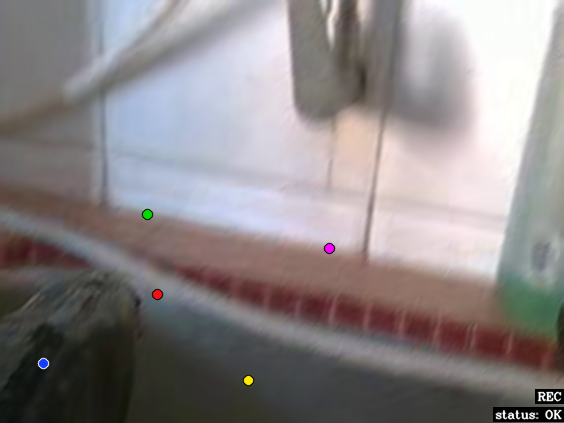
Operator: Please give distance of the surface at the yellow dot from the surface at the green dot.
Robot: Around 15.1 cm.
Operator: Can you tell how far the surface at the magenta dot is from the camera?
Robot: Around 45.5 cm.
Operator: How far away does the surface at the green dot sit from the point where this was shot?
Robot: Around 48.3 cm.
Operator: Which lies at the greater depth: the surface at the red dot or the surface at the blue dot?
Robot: The surface at the red dot.
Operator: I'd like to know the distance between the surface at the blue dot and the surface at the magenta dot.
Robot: Around 38.8 cm.
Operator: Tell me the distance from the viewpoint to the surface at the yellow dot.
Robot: Around 39.6 cm.
